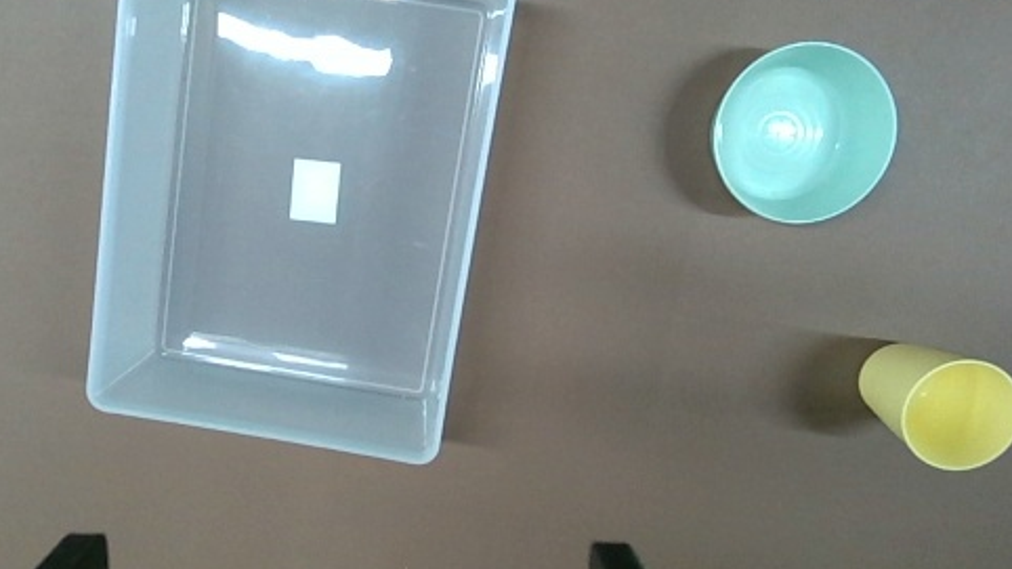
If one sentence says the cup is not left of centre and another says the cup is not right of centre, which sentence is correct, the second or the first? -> The first.
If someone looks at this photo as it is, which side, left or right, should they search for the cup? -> Right.
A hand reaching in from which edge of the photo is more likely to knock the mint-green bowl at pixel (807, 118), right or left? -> Right.
